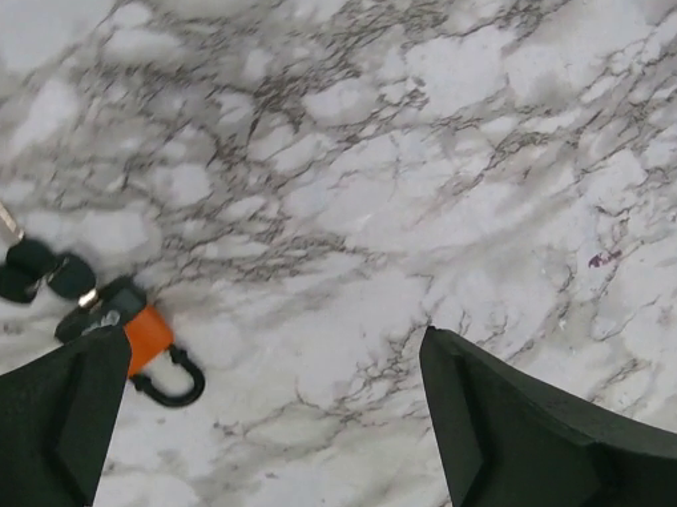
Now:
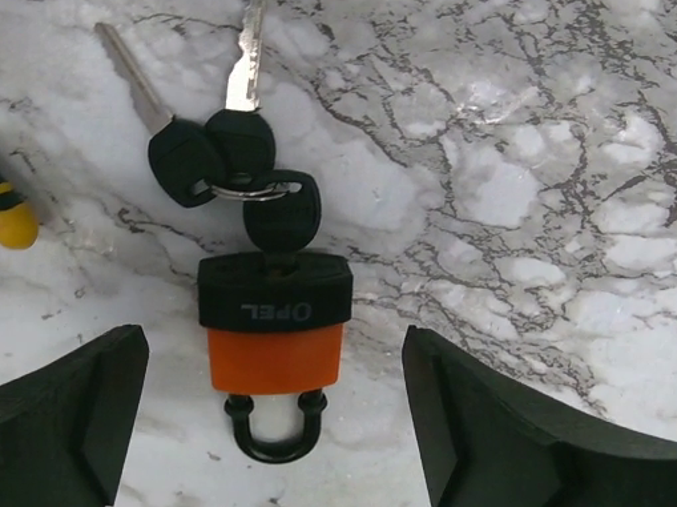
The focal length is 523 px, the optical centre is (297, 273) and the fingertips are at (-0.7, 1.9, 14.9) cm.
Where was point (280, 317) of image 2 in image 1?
[105, 327]
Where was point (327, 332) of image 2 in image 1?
[140, 316]
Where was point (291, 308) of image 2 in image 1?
[106, 318]
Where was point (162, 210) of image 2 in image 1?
[23, 312]
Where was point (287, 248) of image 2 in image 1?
[86, 291]
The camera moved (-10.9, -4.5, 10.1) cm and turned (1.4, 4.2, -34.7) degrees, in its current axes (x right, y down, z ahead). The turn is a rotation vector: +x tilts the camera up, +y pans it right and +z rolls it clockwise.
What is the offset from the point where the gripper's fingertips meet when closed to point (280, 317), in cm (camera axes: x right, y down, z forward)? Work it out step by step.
Match in image 1: (105, 327)
Lens distortion: small
With the camera's turn undone = (105, 327) rotated by (-1.4, -4.2, 34.7) degrees = (62, 207)
Shift in x = 62 - 280 = -218 px
Pixels from centre = 62 - 297 = -235 px
Depth = (focal length * move right - pixels from centre * move ahead) / shift = (523 * (-10.9) - (-235) * 10.1) / (-218) = (-5700.7 - (-2373.5)) / (-218) = -3327.2 / (-218) = 15.3 cm
Right of the camera = (x - centre x) * depth / focal length = (280 - 297) * 15.3 / 523 = -0.5 cm
Down from the camera = (y - centre y) * depth / focal length = (317 - 273) * 15.3 / 523 = 1.3 cm
Offset = (right, down, depth) - fingertips = (-0.5, 1.3, 15.3) - (-0.7, 1.9, 14.9) = (0.2, -0.6, 0.4) cm
Would closing now pinch that exact spot? maybe
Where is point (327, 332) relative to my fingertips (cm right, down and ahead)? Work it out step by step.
Match in image 1: (140, 316)
Lens distortion: small
With the camera's turn undone = (140, 316) rotated by (-1.4, -4.2, 34.7) degrees = (99, 218)
Shift in x = 99 - 327 = -228 px
Pixels from centre = 99 - 297 = -198 px
Depth = (focal length * move right - pixels from centre * move ahead) / shift = (523 * (-10.9) - (-198) * 10.1) / (-228) = (-5700.7 - (-1999.8)) / (-228) = -3700.9 / (-228) = 16.2 cm
Right of the camera = (x - centre x) * depth / focal length = (327 - 297) * 16.2 / 523 = 0.9 cm
Down from the camera = (y - centre y) * depth / focal length = (332 - 273) * 16.2 / 523 = 1.8 cm
Offset = (right, down, depth) - fingertips = (0.9, 1.8, 16.2) - (-0.7, 1.9, 14.9) = (1.6, -0.1, 1.3) cm
Would closing now pinch that exact spot? maybe
